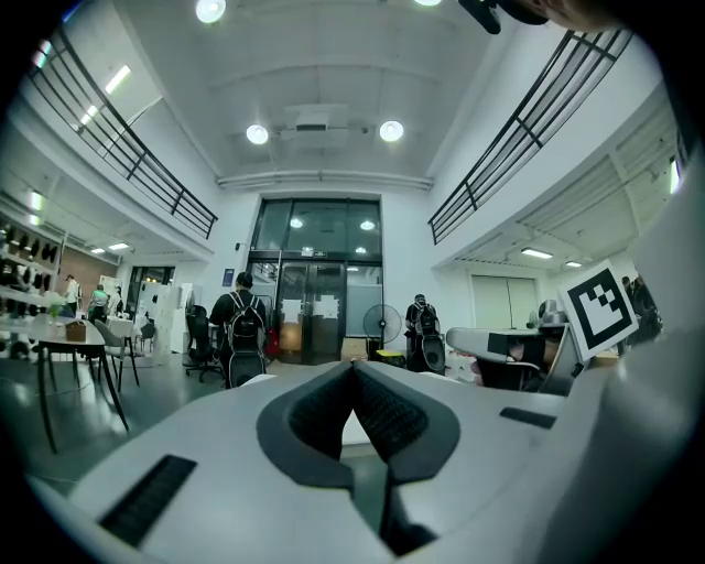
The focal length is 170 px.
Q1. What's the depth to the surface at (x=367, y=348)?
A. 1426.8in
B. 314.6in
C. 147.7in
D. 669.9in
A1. C.

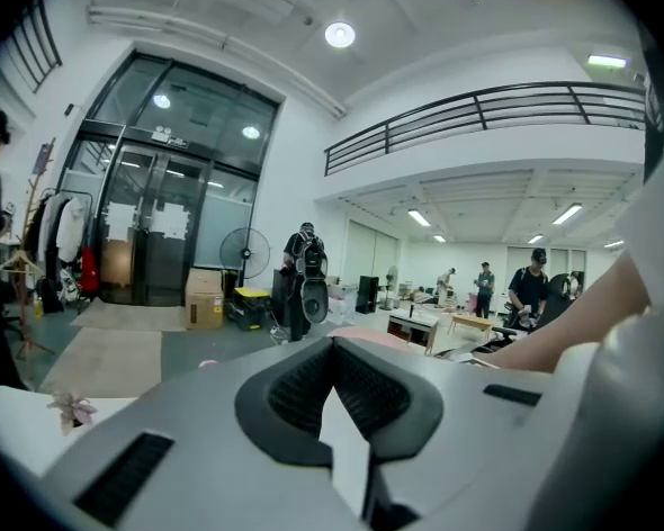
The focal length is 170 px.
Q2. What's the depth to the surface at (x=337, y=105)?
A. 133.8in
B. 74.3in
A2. A.

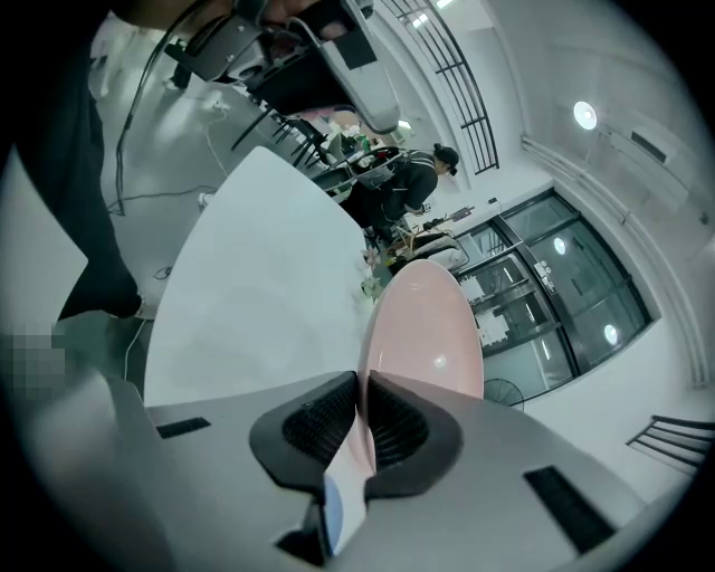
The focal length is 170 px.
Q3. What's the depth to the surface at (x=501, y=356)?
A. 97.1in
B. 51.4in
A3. A.

